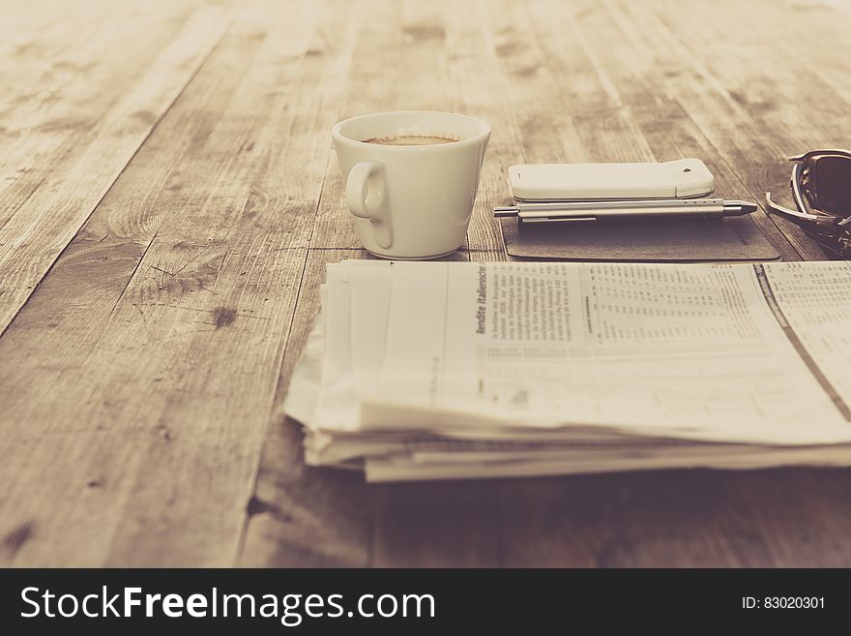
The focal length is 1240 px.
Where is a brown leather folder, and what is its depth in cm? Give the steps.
Location: (639, 240)
Edges: (504, 238), (771, 244)
Size in the image = sqrt((771 - 504)**2 + (244 - 238)**2) = 267 px
Actual size ~ 14.0 cm
Depth = focal length * actual size / size in the image = 1240 * 14.0 / 267 = 65.0 cm
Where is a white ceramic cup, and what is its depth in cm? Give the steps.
Location: (411, 180)
Edges: (407, 112), (415, 259)
Size in the image = sqrt((415 - 407)**2 + (259 - 112)**2) = 147 px
Actual size ~ 7.3 cm
Depth = focal length * actual size / size in the image = 1240 * 7.3 / 147 = 61.6 cm
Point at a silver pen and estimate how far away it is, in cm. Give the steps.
Location: (627, 210)
Edges: (493, 212), (756, 208)
Size in the image = sqrt((756 - 493)**2 + (212 - 208)**2) = 263 px
Actual size ~ 13.9 cm
Depth = focal length * actual size / size in the image = 1240 * 13.9 / 263 = 65.5 cm
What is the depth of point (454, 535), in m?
0.454
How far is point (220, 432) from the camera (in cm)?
49.9
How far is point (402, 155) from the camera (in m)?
0.593
